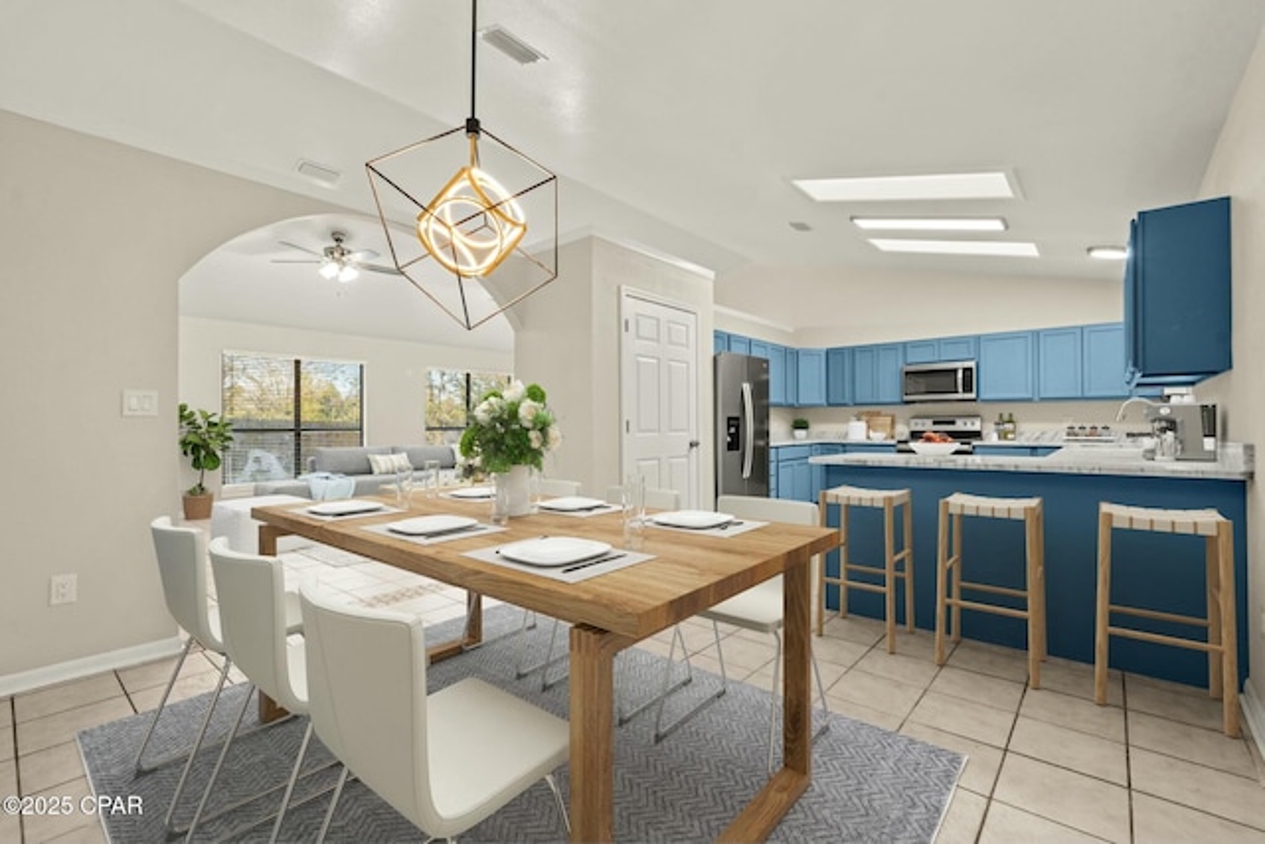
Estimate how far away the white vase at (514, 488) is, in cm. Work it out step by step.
Opposite edges: (514, 466), (514, 517)
Real size ≈ 17.8 cm
Apparent size = 517 − 466 = 51 px
Focal length ≈ 600 px
Distance = focal length × real size / apparent size = 600 × 17.8 / 51 = 209.4 cm
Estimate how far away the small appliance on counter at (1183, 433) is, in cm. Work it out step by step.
Opposite edges: (1151, 427), (1217, 427)
Real size ≈ 30.5 cm
Apparent size = 1217 − 1151 = 66 px
Distance = focal length × real size / apparent size = 600 × 30.5 / 66 = 277.3 cm
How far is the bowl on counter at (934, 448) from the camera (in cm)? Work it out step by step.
Opposite edges: (909, 446), (960, 446)
Real size ≈ 38.7 cm
Apparent size = 960 − 909 = 51 px
Distance = focal length × real size / apparent size = 600 × 38.7 / 51 = 455.3 cm
